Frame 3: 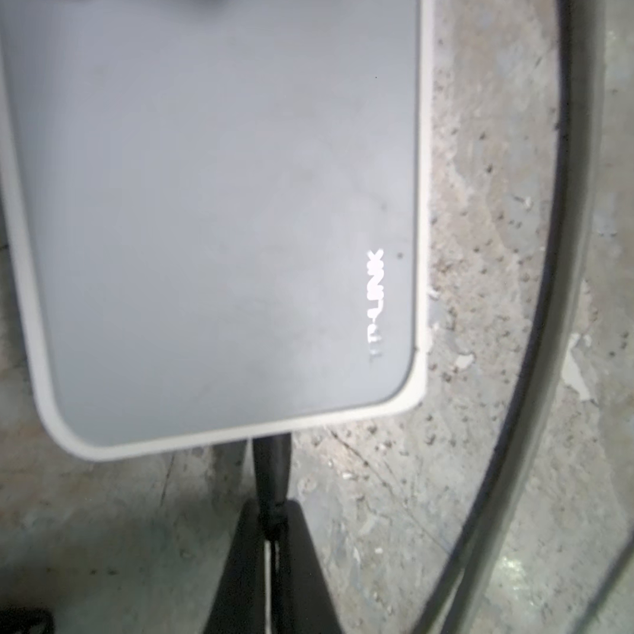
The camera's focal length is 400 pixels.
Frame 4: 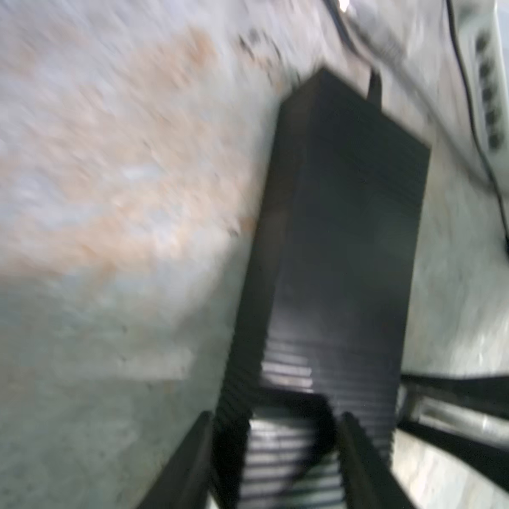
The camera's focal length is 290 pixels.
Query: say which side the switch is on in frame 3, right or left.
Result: Left.
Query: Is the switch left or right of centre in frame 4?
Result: Right.
